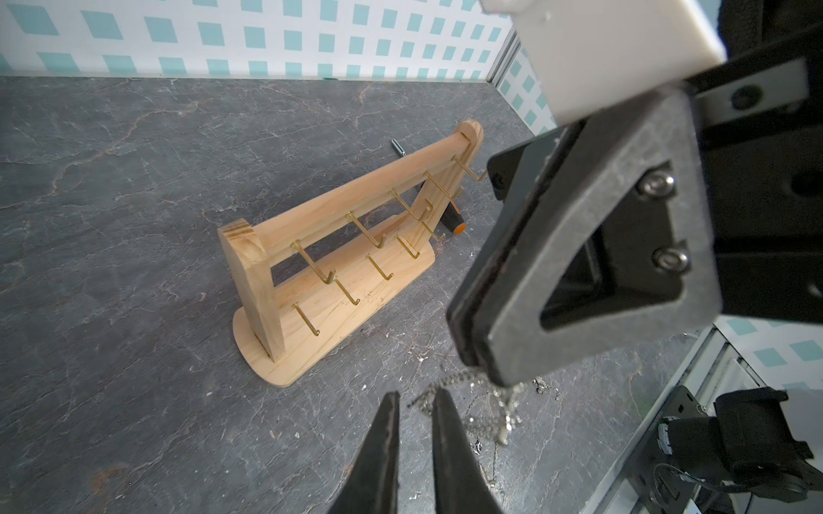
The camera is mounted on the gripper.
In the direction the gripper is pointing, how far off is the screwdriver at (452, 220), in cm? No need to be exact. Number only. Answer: 34
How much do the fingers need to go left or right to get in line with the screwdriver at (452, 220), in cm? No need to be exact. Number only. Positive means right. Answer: 6
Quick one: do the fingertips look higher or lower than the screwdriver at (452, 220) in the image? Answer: lower
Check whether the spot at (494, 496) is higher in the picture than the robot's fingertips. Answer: no
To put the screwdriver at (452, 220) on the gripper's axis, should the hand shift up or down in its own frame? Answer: down
